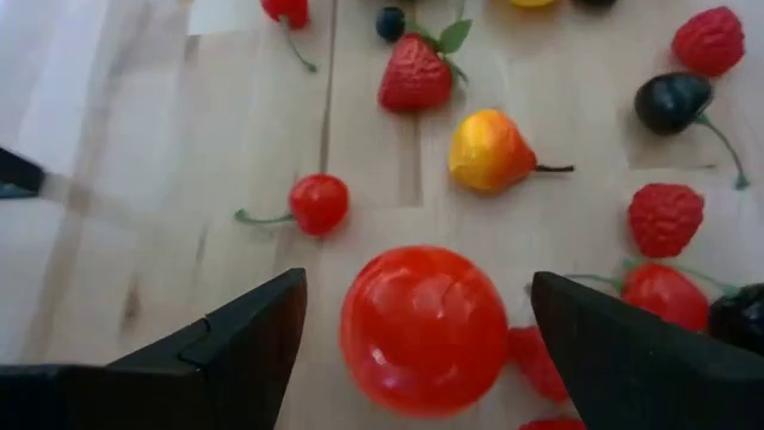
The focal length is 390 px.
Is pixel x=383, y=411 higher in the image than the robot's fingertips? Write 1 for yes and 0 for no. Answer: 0
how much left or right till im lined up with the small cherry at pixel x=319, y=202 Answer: 3.6 centimetres left
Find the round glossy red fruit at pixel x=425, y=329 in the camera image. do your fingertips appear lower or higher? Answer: higher
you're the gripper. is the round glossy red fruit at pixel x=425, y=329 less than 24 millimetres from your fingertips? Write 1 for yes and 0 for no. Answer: 1
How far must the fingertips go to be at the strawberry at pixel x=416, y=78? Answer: approx. 9.3 centimetres
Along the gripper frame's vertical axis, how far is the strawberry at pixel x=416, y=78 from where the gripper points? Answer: 5.6 centimetres up
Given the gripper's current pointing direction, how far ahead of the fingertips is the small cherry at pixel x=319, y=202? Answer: approx. 4.9 centimetres
